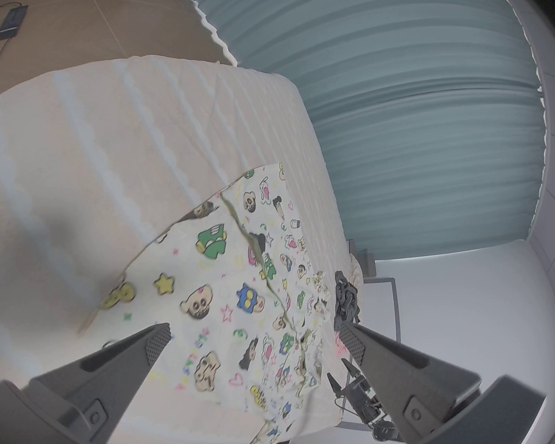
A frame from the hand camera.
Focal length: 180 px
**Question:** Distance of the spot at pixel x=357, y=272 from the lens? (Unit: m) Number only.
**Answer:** 1.617

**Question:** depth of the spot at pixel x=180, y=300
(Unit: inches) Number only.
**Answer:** 6.2

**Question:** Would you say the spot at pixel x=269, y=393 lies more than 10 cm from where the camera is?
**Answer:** Yes

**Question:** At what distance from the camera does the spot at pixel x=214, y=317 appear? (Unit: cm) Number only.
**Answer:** 18.9

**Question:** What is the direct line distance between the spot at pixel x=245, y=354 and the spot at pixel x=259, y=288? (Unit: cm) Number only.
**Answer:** 10.6

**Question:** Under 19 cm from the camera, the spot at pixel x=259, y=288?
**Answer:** No

